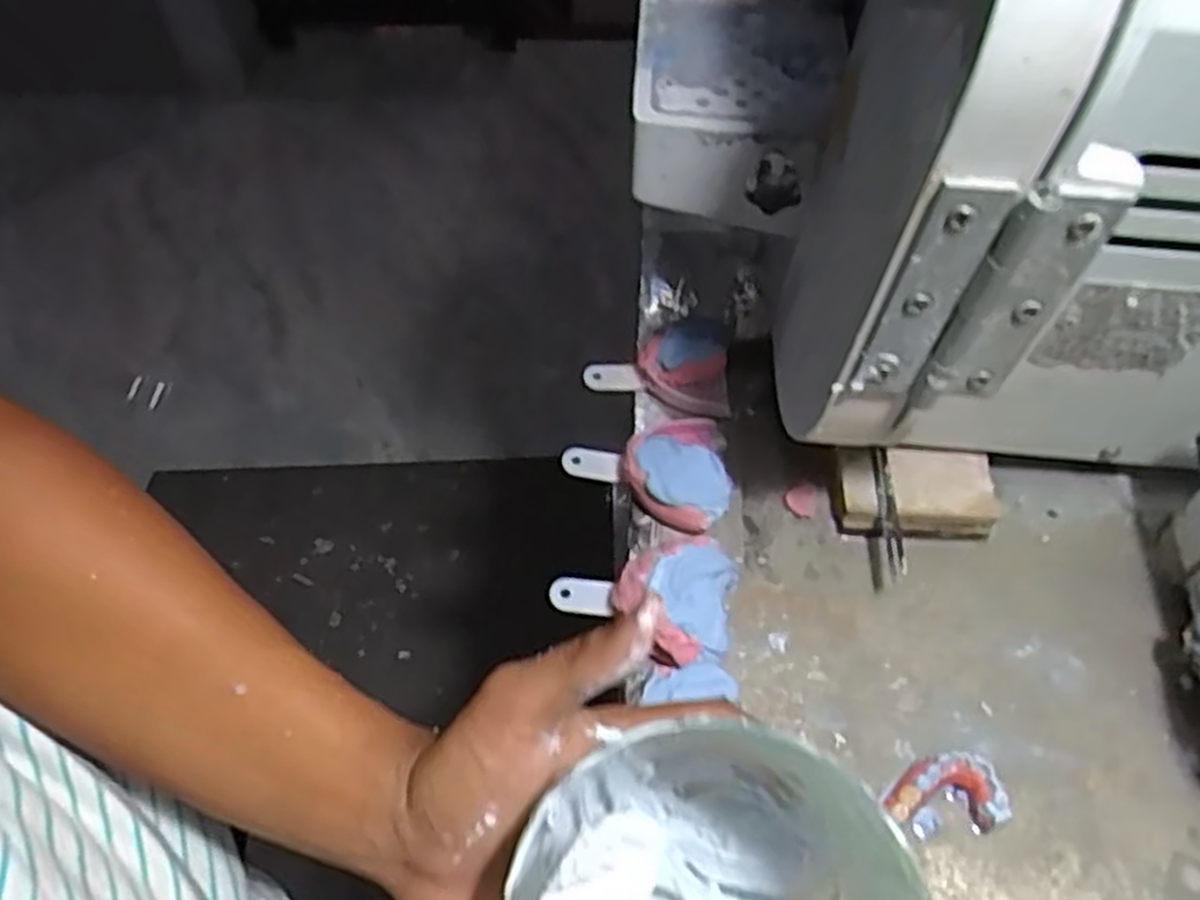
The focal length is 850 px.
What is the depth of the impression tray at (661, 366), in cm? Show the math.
Edge pixels: (583, 370), (729, 404)
Physical span ≈ 10.0 cm
Span in the image = √((729 - 583)² + (404 - 370)²) = 150 px
Distance from the camera = focal length × physical span / span in the image = 850 × 10.0 / 150 = 56.7 cm
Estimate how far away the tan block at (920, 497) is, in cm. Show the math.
Edge pixels: (834, 492), (998, 499)
Physical span ≈ 9.7 cm
Span in the image = √((998 - 834)² + (499 - 492)²) = 164 px
Distance from the camera = focal length × physical span / span in the image = 850 × 9.7 / 164 = 50.3 cm
